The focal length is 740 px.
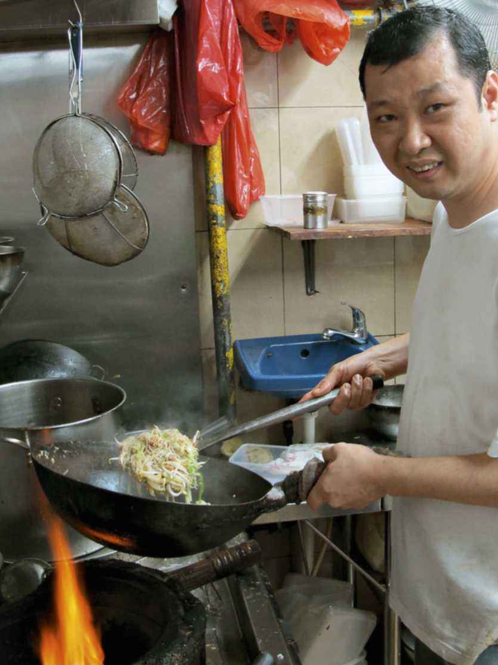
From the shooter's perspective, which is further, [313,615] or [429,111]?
[313,615]

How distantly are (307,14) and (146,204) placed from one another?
971 millimetres

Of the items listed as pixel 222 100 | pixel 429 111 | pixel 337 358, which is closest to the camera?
pixel 429 111

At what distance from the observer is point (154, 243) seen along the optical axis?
304 centimetres

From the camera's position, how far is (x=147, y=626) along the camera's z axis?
1.70 metres

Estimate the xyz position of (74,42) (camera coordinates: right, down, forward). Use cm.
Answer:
(-59, -99, 248)

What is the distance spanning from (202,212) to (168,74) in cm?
58

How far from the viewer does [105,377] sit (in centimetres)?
306

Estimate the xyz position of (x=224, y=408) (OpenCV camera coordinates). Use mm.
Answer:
(-102, 311, 3074)

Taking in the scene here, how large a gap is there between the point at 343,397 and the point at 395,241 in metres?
1.67

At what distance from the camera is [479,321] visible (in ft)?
4.64

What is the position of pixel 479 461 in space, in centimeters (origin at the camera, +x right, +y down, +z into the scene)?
(42, 23, 135)

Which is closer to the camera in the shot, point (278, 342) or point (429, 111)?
point (429, 111)

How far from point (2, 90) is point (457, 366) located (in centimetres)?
219

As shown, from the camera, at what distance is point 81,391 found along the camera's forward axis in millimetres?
2183

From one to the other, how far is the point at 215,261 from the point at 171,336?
0.38 meters

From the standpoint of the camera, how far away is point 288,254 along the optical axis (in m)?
3.27

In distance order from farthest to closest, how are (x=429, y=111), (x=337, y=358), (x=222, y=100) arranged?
1. (x=337, y=358)
2. (x=222, y=100)
3. (x=429, y=111)

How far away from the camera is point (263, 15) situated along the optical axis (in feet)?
9.24

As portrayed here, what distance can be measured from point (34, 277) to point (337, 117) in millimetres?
1454

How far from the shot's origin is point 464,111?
1.36 m

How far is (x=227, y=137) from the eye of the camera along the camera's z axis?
296 centimetres
